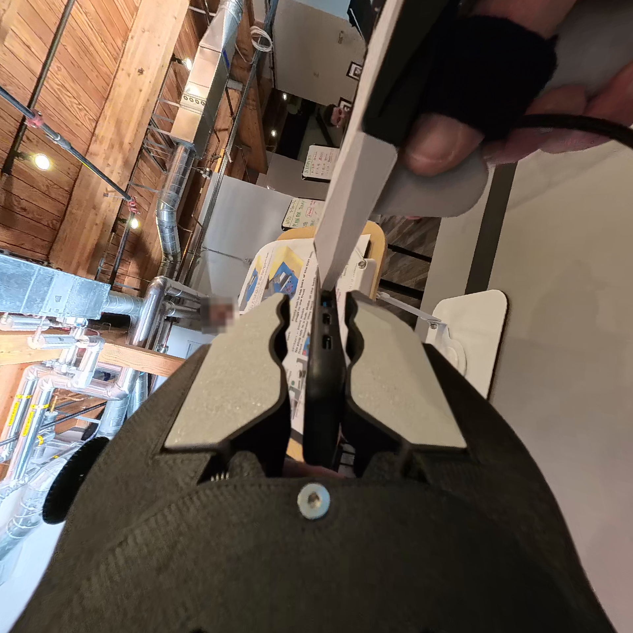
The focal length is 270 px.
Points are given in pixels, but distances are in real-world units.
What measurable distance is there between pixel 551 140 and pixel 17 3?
2.95 metres

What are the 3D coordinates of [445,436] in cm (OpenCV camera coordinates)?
(3.1, 2.9, 6.4)

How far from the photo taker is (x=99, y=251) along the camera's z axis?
2.65m

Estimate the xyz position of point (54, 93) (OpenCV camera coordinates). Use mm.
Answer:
(-2180, -1853, 2210)

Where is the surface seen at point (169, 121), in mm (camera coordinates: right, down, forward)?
(-1848, -2460, 3350)

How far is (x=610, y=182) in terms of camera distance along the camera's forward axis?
241 mm

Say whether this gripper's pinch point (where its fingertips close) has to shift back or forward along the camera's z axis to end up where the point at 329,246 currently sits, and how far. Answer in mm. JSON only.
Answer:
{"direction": "back", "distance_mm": 30}

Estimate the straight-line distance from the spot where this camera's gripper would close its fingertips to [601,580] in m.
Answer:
0.27

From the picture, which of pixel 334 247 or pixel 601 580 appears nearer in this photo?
pixel 334 247

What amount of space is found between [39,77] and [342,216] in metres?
3.43

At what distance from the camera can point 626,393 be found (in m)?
0.19

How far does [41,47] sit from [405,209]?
351.0 cm

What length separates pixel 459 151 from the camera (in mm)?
86

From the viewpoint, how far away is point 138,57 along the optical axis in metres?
2.72

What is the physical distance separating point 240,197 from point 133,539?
17.194ft

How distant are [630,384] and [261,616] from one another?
0.28 metres

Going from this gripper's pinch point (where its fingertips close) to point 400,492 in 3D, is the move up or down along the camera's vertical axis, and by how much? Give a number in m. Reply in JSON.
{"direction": "down", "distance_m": 0.044}

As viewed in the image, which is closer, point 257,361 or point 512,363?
point 257,361

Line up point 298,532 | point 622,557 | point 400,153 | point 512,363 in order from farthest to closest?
point 512,363 → point 622,557 → point 400,153 → point 298,532

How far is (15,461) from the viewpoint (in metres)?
2.16

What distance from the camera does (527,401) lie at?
26.2cm

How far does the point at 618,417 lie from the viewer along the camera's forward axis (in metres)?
0.19

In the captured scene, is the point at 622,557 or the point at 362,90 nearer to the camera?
the point at 362,90

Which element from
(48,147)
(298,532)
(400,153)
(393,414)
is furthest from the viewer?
(48,147)

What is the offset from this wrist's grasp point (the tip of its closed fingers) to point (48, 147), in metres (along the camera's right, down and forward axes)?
(-2.302, -1.439, 2.136)

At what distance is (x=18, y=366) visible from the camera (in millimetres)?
2464

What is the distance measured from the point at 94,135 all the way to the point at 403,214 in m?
3.81
